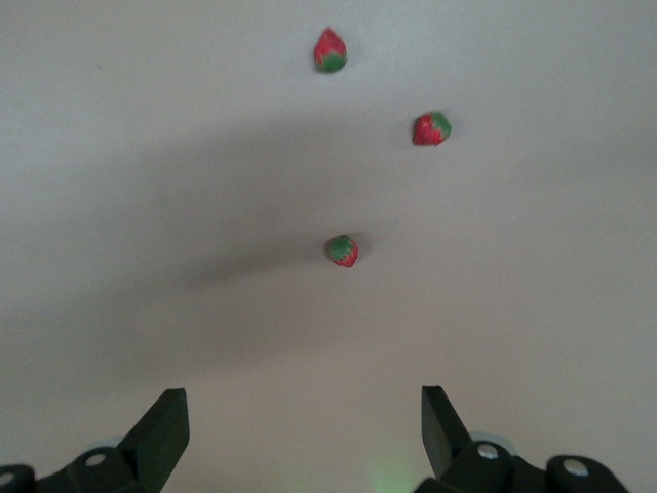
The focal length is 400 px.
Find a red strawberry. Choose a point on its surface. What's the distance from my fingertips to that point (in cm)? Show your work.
Where the fingertips would meet: pixel (304, 392), depth ≈ 16.4 cm
Red strawberry: pixel (343, 249), depth ≈ 43.0 cm
Ahead = object depth − fingertip depth = 43.0 − 16.4 = 26.6 cm
Right of the fingertips ≈ 2.4 cm
Down from the fingertips ≈ -5.9 cm
Distance = √(ahead² + right² + down²) = √(26.6² + 2.4² + (-5.9)²) = 27.4 cm
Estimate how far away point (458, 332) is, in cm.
49.3
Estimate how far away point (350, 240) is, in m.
0.436
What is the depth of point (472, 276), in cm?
46.4
